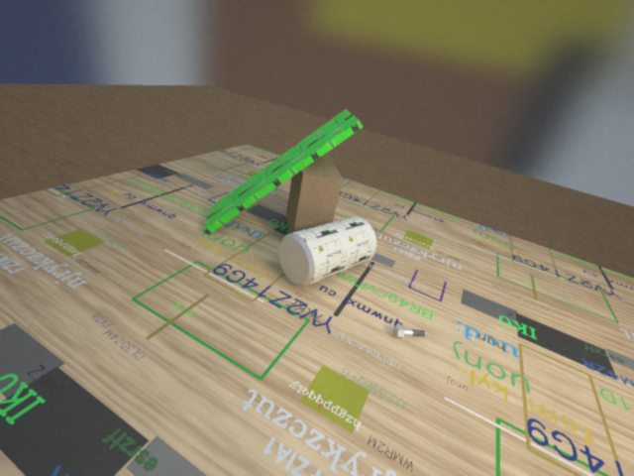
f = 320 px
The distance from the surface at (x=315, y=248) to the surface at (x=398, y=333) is 129 millimeters.
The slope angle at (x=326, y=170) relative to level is 0 deg.
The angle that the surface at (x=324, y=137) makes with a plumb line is 46 deg.
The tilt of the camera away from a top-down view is 60 deg.
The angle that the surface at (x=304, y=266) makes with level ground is 89 deg.
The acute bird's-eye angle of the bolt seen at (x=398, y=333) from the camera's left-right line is 4 deg.
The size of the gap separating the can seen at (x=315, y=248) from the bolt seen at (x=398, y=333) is 94 millimeters.
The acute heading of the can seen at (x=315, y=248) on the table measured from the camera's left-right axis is 41 deg.
